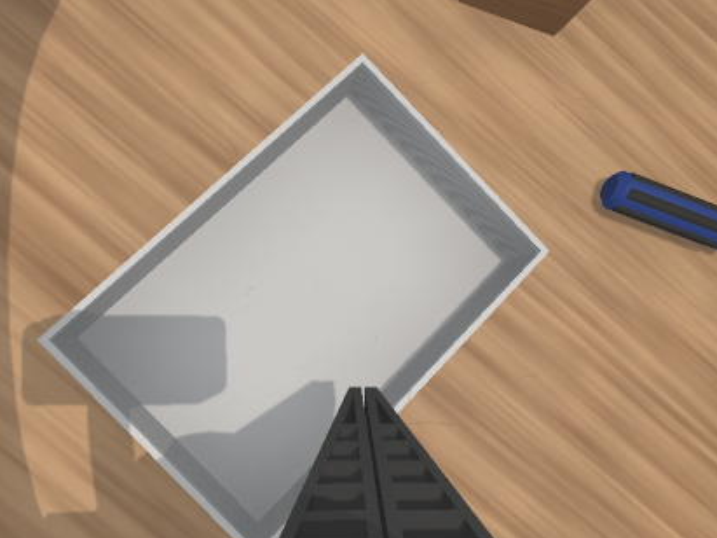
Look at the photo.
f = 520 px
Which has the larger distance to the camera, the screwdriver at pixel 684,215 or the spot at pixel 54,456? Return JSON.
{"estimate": "screwdriver at pixel 684,215"}
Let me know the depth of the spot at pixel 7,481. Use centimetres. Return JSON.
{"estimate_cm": 19.7}
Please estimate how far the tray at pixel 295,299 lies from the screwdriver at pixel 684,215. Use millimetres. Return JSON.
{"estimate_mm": 182}
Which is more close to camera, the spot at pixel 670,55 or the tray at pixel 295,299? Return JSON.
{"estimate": "tray at pixel 295,299"}
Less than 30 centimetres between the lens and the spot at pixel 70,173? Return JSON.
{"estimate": true}
